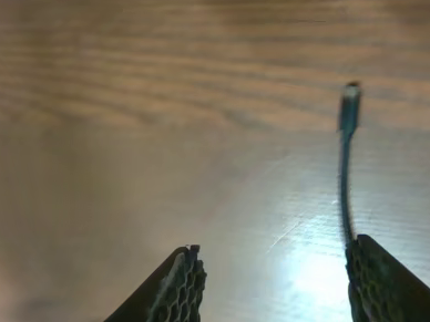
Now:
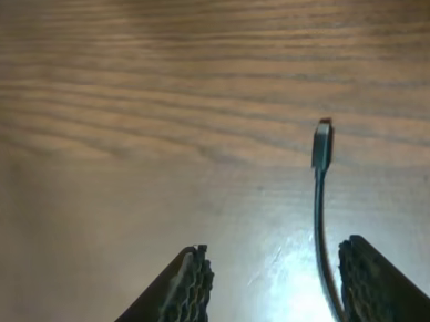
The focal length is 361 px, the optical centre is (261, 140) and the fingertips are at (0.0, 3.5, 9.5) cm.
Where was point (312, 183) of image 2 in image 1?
[337, 147]
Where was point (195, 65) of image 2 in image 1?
[225, 30]
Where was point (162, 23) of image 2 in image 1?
out of view
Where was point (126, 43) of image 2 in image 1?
[164, 8]
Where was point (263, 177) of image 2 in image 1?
[288, 142]
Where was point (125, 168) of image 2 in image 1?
[155, 135]
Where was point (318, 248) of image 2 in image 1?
[342, 212]
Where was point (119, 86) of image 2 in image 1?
[148, 52]
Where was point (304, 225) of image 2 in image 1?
[328, 189]
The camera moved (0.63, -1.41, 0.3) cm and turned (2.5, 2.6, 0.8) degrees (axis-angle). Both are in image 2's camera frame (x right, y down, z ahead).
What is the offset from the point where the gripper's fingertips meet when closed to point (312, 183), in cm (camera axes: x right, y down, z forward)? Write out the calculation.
In image 1: (337, 147)
Lens distortion: small
With the camera's turn undone = (337, 147) rotated by (-2.5, -2.6, -0.8) degrees = (320, 162)
Shift in y = 162 − 183 = -21 px
Pixels from centre = 162 − 140 = 22 px
Depth = (focal length × move down − pixels from centre × move ahead) ÷ shift = (361 × (-1.41) − 22 × 0.3) ÷ (-21) = (-509.01 − 6.6) ÷ (-21) = -515.61 ÷ (-21) = 24.6 cm
Right of the camera = (x − centre x) × depth ÷ focal length = (312 − 261) × 24.6 ÷ 361 = 3.5 cm
Down from the camera = (y − centre y) × depth ÷ focal length = (183 − 140) × 24.6 ÷ 361 = 2.9 cm
From the fingertips = (right, down, depth) − fingertips = (3.5, 2.9, 24.6) − (0.0, 3.5, 9.5) = (3.5, -0.6, 15.1) cm
Between the fingers? no
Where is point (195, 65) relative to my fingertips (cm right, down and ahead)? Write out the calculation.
In image 1: (225, 30)
Lens distortion: small
With the camera's turn undone = (225, 30) rotated by (-2.5, -2.6, -0.8) degrees = (207, 47)
Shift in y = 47 − 65 = -18 px
Pixels from centre = 47 − 140 = -93 px
Depth = (focal length × move down − pixels from centre × move ahead) ÷ shift = (361 × (-1.41) − (-93) × 0.3) ÷ (-18) = (-509.01 − (-27.9)) ÷ (-18) = -481.11 ÷ (-18) = 26.7 cm
Right of the camera = (x − centre x) × depth ÷ focal length = (195 − 261) × 26.7 ÷ 361 = -4.9 cm
Down from the camera = (y − centre y) × depth ÷ focal length = (65 − 140) × 26.7 ÷ 361 = -5.5 cm
From the fingertips = (right, down, depth) − fingertips = (-4.9, -5.5, 26.7) − (0.0, 3.5, 9.5) = (-4.9, -9.0, 17.2) cm
Between the fingers? no
